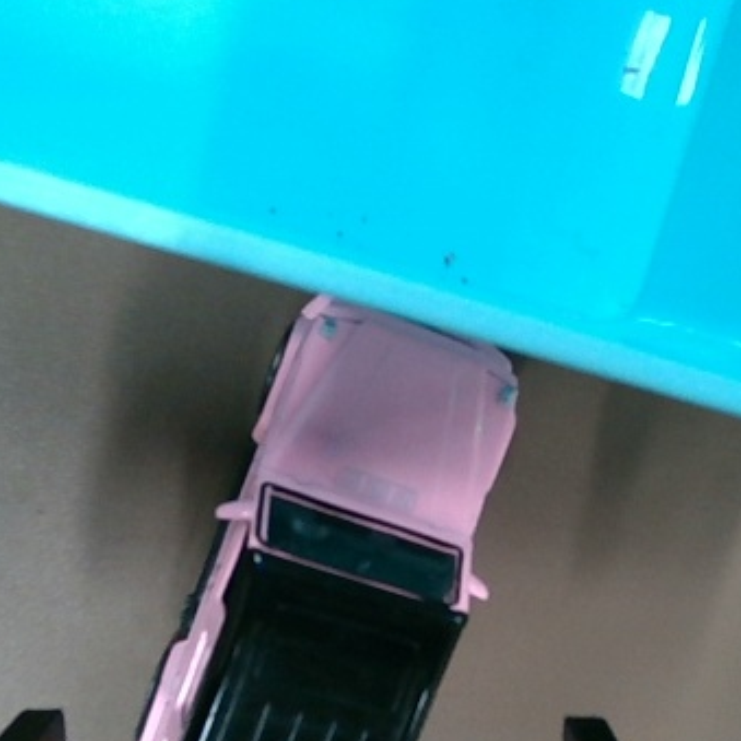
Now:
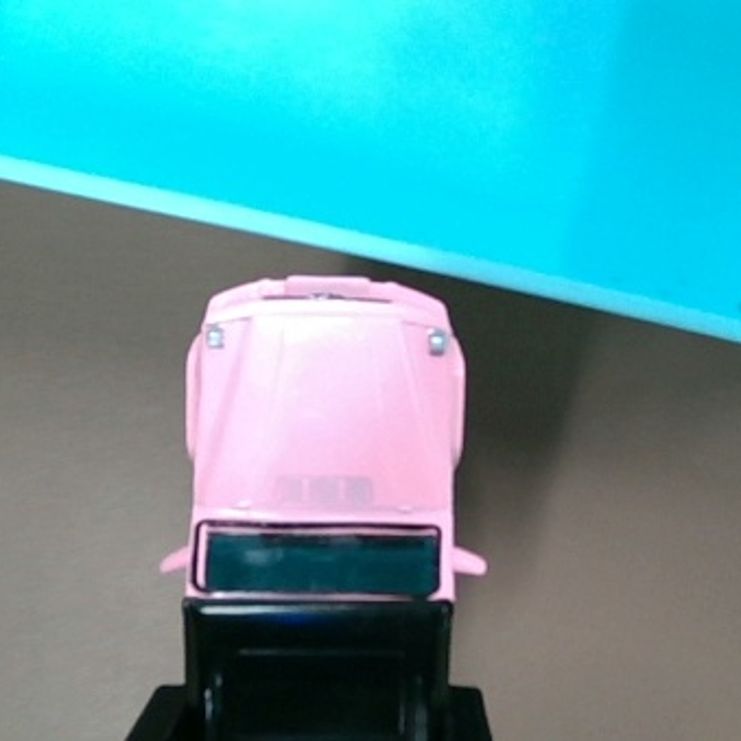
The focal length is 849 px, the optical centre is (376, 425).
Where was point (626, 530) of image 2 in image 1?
hidden
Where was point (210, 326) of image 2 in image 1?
moved
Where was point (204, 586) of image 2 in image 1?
moved
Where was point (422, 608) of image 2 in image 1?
moved
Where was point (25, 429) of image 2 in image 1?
out of view
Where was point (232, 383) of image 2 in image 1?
moved
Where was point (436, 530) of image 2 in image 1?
moved
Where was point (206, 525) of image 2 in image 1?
moved
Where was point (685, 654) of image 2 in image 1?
hidden
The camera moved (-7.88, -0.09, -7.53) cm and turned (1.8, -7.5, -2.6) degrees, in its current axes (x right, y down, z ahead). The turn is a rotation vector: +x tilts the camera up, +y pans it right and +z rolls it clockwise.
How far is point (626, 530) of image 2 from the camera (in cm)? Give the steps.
Match in image 1: hidden, so can't triangulate
Depth by eye ≈ 26.0 cm
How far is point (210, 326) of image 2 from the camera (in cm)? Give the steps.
Match in image 1: it moved, so can't triangulate
Depth by eye ≈ 15.2 cm
